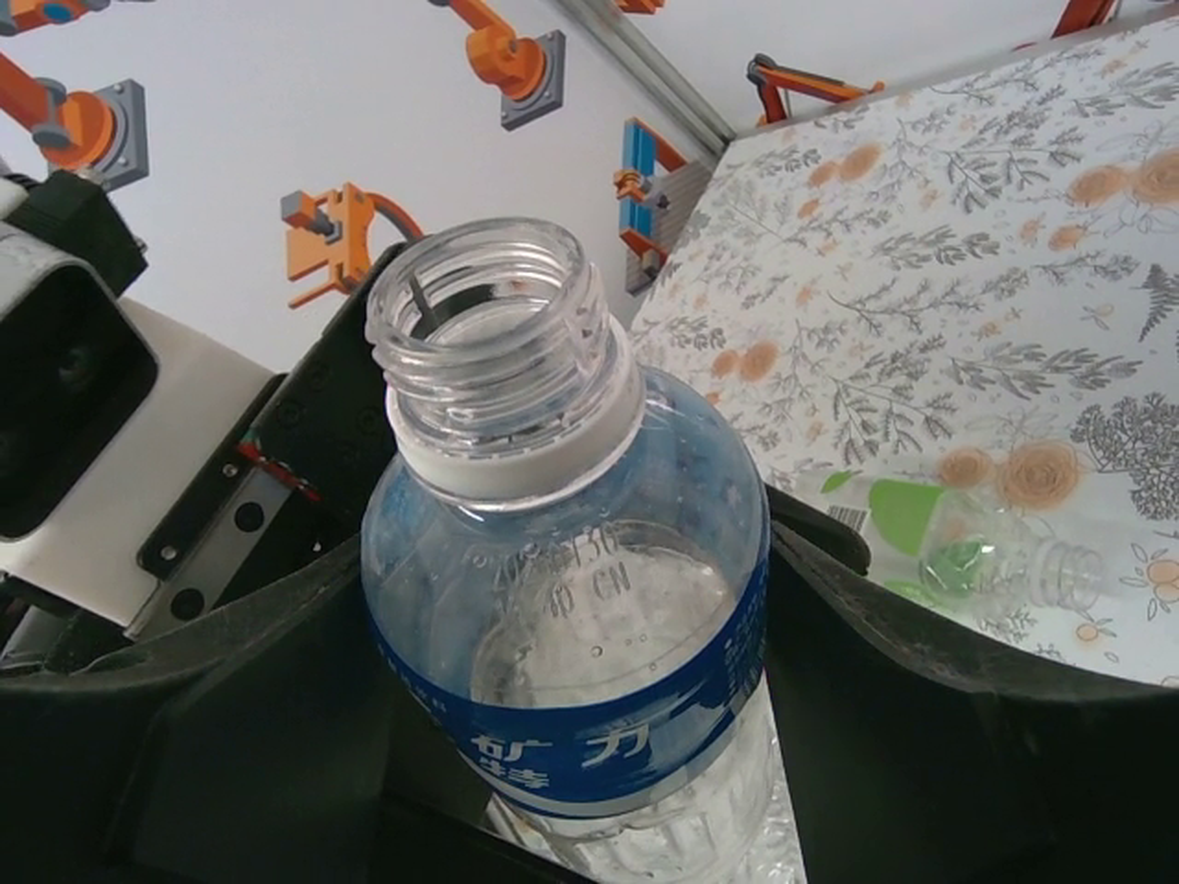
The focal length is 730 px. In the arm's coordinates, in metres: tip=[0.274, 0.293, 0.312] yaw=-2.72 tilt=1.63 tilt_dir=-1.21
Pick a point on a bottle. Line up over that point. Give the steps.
Bottle: at (566, 529)
Where the gripper would land: (1132, 839)
Offset right in the picture ≈ 0.027 m (measured parallel to the ground, though from here the point appears left of the landing spot)
Offset up in the picture ≈ -0.030 m (measured parallel to the ground, though from here the point appears above the landing spot)
Picture right, in the arm's axes = (cos(yaw), sin(yaw)) = (cos(-2.72), sin(-2.72)) = (-0.912, -0.409)
Picture up, in the arm's axes = (-sin(yaw), cos(yaw)) = (0.409, -0.912)
Move = offset right * picture right + offset up * picture up = 0.027 * (-0.912, -0.409) + (-0.030) * (0.409, -0.912) = (-0.037, 0.016) m
Target = tip + move = (0.274, 0.293) + (-0.037, 0.016) = (0.237, 0.309) m
Length of the move = sqrt((-0.037)^2 + 0.016^2) = 0.040 m
Already lined up (within 0.02 m)? 0.040 >= 0.02, so no
